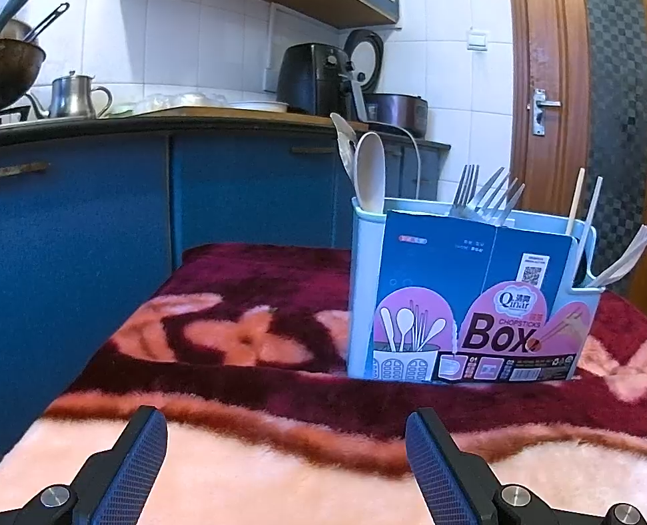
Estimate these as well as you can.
Which sits further from the lens, the surface at (448, 408) or the surface at (16, 40)?
The farther one is the surface at (16, 40).

Tell me how far into the scene the surface at (42, 309) sits, measured from the camera. I need it in cm.
It's roughly 46.4 cm from the lens.

Relative to the camera, is the surface at (6, 505) nearer than the surface at (602, 446)? Write 1 for yes and 0 for no.
1

How far is the surface at (362, 3) from where the picture was taken, in cm?
132.0 cm or so.

Does the surface at (552, 160) lie beyond 84 cm of the camera? Write 1 for yes and 0 for no.
1

Work out how far the surface at (362, 3) is from the surface at (602, 446). I need it in cm.
My estimate is 156.4 cm.

How long would a straight line from the surface at (552, 160) to the surface at (448, 408) be, in cm?
Around 142.2 cm, point to point.

